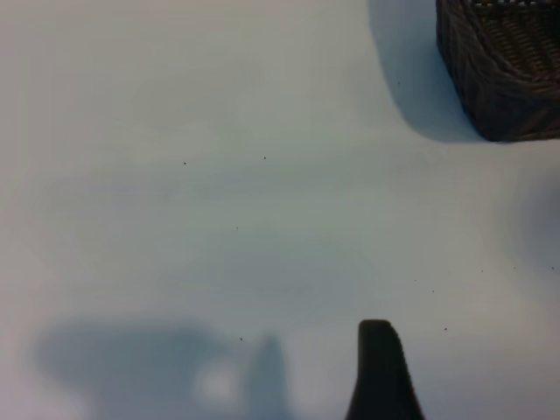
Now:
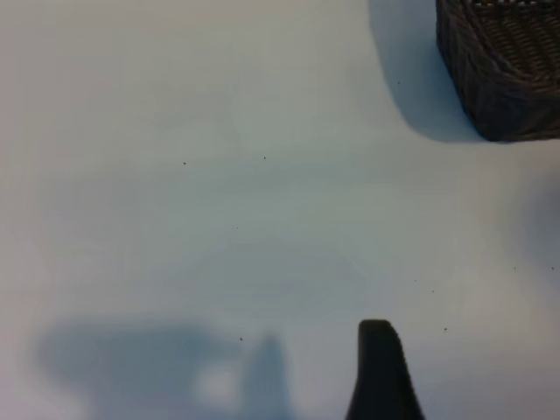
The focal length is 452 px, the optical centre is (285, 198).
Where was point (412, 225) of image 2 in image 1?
[412, 225]
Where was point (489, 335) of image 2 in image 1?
[489, 335]
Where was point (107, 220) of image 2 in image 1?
[106, 220]
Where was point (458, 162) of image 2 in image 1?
[457, 162]
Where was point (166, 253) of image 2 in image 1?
[166, 253]
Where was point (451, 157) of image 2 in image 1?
[450, 157]
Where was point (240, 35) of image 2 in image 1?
[239, 34]
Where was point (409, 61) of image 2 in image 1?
[409, 61]
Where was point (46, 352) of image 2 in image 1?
[46, 352]
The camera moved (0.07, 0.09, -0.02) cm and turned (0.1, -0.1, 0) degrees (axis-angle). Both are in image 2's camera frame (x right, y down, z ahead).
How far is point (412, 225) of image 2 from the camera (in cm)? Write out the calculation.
Same point in image 1: (412, 225)
Lens distortion: small
With the camera's turn undone = (412, 225) rotated by (-0.1, 0.1, 0) degrees = (413, 226)
Parallax in x = 413 - 412 = 1 px, too small to triangulate
Depth by eye ≈ 31.4 cm
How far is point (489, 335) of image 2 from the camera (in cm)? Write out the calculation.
Same point in image 1: (489, 335)
Lens distortion: small
With the camera's turn undone = (489, 335) rotated by (-0.1, 0.1, 0) degrees = (490, 336)
Parallax in x = 490 - 489 = 1 px, too small to triangulate
Depth by eye ≈ 27.7 cm
